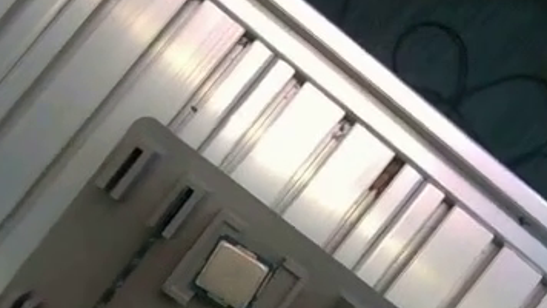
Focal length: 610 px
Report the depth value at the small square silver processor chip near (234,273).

0.350 m

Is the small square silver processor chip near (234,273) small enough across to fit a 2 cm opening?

No

